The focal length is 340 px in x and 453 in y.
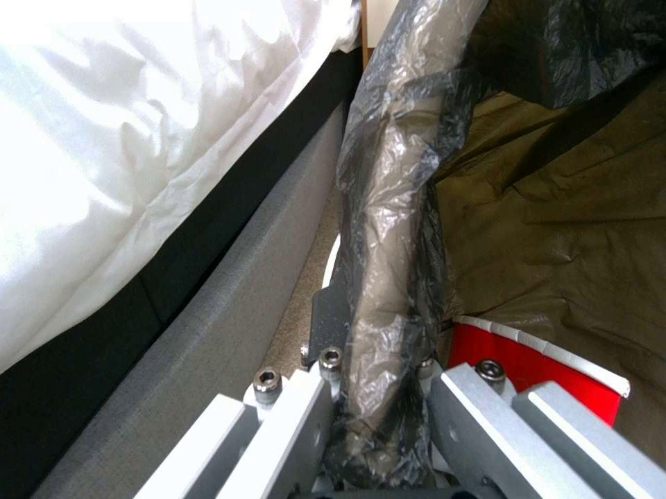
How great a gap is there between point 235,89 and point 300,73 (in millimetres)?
160

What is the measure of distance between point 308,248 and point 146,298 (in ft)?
1.445

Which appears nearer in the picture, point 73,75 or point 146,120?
point 73,75

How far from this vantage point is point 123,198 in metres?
0.302

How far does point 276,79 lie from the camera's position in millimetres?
488

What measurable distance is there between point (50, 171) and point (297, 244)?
1.710ft

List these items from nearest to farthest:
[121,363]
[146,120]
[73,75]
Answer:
[73,75] < [146,120] < [121,363]

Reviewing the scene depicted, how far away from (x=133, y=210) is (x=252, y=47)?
216 mm

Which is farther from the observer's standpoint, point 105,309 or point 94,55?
point 105,309

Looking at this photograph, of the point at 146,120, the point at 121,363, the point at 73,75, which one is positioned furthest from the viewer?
the point at 121,363

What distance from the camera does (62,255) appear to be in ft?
0.816

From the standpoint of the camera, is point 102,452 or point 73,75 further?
point 102,452

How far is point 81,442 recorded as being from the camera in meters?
0.358

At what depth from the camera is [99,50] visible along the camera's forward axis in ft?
0.922

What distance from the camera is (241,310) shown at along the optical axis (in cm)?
54.1

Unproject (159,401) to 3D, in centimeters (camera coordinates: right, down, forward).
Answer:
(-21.3, 14.0, 41.7)

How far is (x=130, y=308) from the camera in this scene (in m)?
0.393

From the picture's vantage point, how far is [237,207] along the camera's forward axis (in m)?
0.552

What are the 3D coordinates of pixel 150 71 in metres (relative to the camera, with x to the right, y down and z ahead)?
(-0.172, -0.129, 0.318)

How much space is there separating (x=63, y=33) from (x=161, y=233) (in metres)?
0.158

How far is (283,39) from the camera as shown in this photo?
0.475 meters

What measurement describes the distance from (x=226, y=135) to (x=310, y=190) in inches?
14.55

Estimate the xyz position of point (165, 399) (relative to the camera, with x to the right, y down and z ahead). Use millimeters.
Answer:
(-210, 140, 424)
